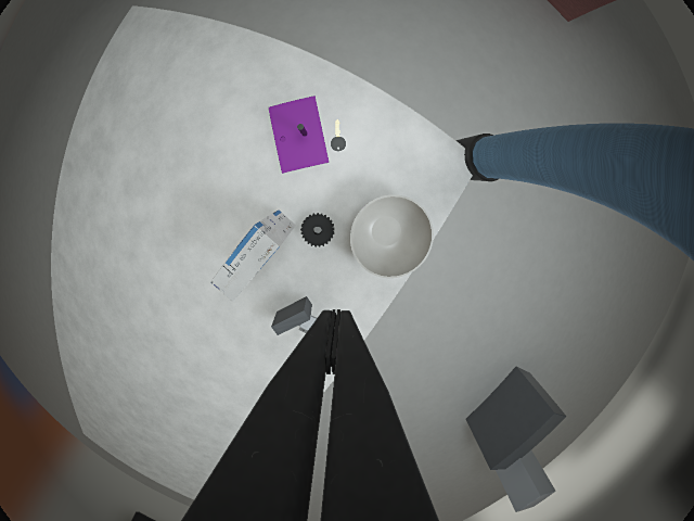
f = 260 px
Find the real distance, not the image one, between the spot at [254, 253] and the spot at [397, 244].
25 cm

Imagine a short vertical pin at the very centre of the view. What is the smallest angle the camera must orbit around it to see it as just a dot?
18 degrees

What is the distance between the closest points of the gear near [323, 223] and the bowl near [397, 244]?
3 cm

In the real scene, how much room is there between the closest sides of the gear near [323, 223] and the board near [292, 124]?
8 cm

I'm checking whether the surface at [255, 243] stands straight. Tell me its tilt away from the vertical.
90 degrees

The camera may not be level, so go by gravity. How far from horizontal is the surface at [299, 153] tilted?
0 degrees

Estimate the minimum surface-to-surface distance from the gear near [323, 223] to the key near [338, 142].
11 cm

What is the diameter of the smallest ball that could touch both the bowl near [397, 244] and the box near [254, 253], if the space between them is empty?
9 cm

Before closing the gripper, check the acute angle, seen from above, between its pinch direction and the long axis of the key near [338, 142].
80 degrees

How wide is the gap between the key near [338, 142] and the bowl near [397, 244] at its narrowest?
10 cm

